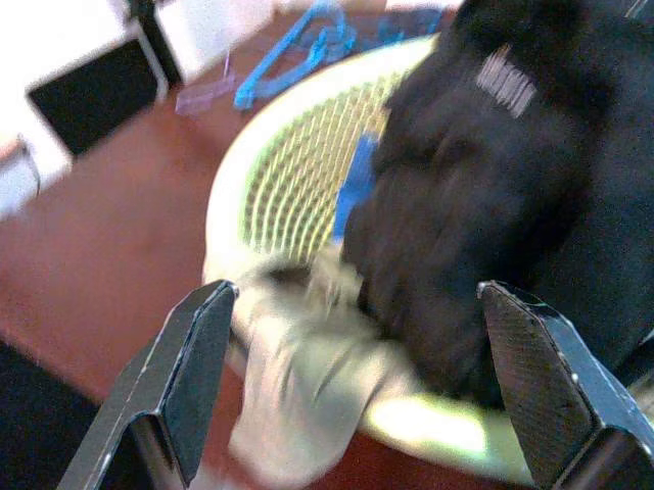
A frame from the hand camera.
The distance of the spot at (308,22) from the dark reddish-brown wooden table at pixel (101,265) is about 54.6 cm.
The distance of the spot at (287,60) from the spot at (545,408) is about 63.6 cm.
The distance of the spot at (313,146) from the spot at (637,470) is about 26.3 cm.
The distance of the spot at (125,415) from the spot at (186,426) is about 1.3 cm.
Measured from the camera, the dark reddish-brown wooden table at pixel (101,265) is 37.3 cm away.
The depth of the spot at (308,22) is 70.8 cm.
